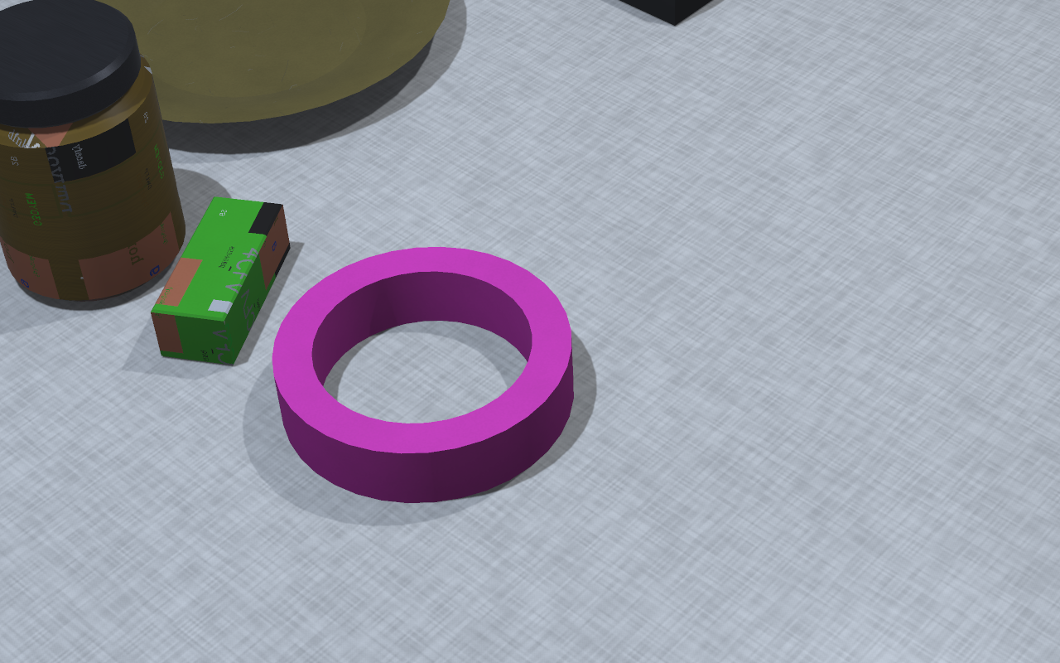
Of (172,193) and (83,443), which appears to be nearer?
(83,443)

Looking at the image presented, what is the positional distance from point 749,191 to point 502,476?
17.8 cm

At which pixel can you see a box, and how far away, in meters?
(221, 281), 0.684 meters

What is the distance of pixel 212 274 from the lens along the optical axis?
68.6 centimetres

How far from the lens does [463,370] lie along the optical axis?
2.223 ft

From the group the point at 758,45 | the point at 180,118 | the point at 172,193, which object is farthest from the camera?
the point at 758,45

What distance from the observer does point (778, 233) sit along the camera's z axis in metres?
0.724

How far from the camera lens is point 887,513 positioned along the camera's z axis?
0.619 m

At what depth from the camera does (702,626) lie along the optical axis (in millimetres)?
589

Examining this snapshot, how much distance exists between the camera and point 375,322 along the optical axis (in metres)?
0.690

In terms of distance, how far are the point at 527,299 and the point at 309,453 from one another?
94 mm

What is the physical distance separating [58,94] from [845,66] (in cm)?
33.3

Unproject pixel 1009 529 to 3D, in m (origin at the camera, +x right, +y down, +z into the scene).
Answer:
(0.155, 0.064, 0.611)

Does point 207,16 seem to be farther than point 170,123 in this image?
Yes

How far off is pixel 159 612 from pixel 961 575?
0.254 m

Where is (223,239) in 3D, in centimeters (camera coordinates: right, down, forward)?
(-11.3, -3.4, 70.1)

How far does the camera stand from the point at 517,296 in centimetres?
66.9

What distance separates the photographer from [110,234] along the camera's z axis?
0.689 m
